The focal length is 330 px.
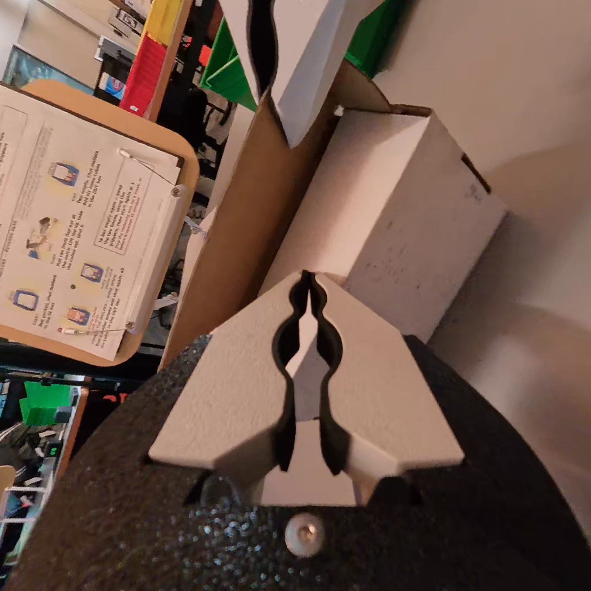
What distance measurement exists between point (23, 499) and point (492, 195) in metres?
2.529

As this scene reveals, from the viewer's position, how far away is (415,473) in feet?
0.198

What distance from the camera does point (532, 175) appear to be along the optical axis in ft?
0.620

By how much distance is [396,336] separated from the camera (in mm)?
95

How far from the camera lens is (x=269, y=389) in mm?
79

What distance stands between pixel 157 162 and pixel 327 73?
0.407 metres

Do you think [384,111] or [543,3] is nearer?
[384,111]

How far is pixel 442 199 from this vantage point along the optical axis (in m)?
0.150

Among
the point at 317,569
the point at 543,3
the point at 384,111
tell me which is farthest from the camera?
the point at 543,3

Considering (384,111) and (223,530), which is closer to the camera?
(223,530)

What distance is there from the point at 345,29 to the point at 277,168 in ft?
0.195

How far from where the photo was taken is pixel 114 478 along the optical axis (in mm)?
61

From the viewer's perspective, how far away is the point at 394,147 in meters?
0.136

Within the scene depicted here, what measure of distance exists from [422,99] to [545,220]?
0.161m

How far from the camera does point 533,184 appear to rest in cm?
18.7

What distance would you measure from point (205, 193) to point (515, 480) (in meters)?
3.323

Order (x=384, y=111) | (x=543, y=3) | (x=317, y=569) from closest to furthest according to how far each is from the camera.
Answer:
1. (x=317, y=569)
2. (x=384, y=111)
3. (x=543, y=3)

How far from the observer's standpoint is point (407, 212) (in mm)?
141

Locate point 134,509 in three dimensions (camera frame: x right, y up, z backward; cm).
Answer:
(-2.8, -3.7, -5.6)

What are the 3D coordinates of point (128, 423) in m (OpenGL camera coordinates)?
(-0.036, -0.028, -0.071)

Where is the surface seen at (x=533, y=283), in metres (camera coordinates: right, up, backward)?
(0.128, 0.006, -0.173)

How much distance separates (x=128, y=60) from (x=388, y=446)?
12.754ft
